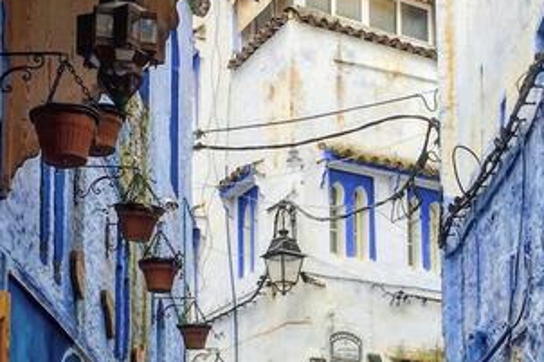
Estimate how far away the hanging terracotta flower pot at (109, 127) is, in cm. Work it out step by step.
Endpoints: (109, 103), (103, 159)
Actual span ≈ 27.9 cm
Apparent span = √((109 - 103)² + (159 - 103)²) = 56 px
Focal length ≈ 1420 px
Depth = focal length · actual span / apparent span = 1420 · 27.9 / 56 = 707.5 cm
